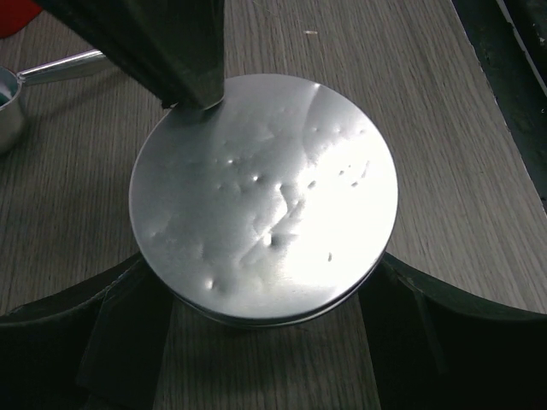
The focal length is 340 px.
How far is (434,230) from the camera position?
6.32 inches

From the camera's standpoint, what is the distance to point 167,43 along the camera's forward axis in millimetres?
79

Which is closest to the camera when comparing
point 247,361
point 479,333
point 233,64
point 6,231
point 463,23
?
point 479,333

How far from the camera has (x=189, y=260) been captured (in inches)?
3.62

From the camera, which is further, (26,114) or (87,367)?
(26,114)

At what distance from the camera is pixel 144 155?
10.5 cm

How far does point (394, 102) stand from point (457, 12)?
9.2cm

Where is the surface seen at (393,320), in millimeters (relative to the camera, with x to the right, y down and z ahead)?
(36, 35, 102)

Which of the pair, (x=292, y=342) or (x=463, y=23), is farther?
(x=463, y=23)

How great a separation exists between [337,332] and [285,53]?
0.16 m

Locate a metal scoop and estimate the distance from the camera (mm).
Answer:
(10, 104), 161 mm

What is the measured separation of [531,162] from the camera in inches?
7.46

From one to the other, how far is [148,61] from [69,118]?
0.464ft

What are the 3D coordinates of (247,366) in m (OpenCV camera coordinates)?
(-0.011, 0.068, 0.141)

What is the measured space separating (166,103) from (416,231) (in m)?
0.12

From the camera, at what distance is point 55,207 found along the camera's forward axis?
0.567 ft

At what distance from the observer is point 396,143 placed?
179 mm

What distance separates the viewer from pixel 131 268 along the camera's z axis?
106mm
